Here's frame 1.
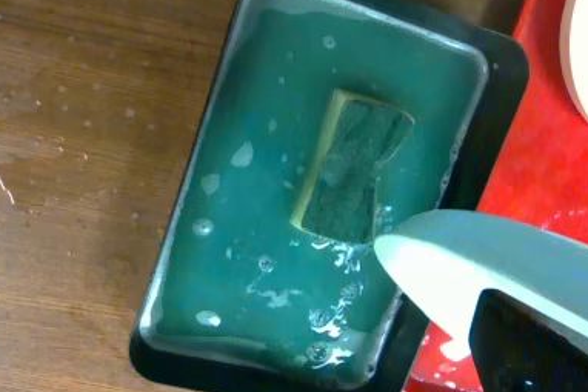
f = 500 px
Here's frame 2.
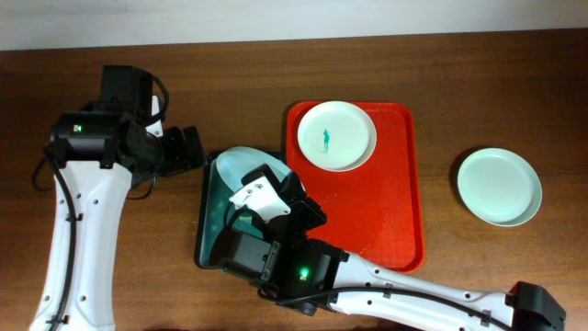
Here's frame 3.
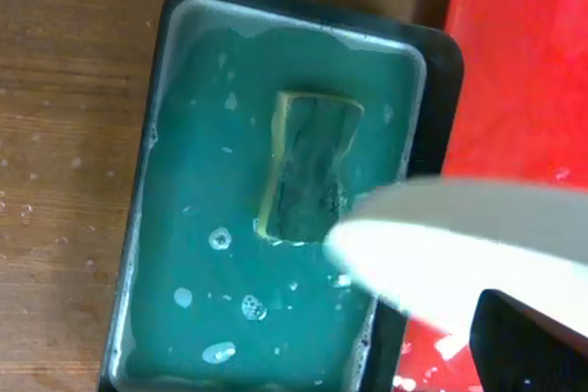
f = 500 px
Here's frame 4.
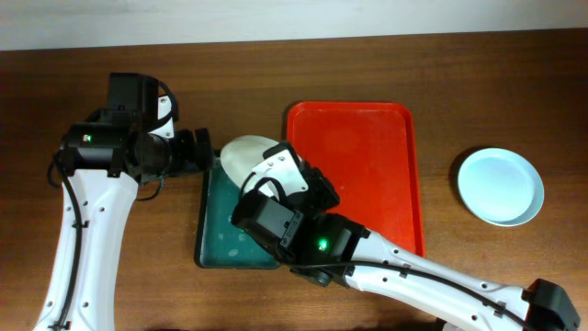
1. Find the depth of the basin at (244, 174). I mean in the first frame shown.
33.1 centimetres
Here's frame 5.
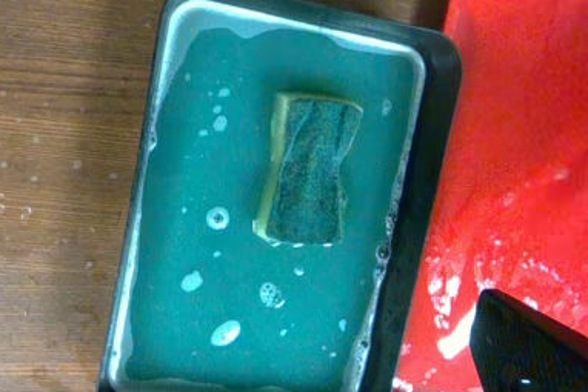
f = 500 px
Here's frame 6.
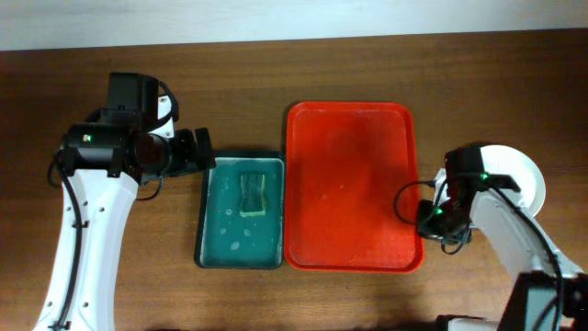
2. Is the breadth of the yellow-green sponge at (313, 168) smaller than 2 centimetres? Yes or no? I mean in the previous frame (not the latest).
no
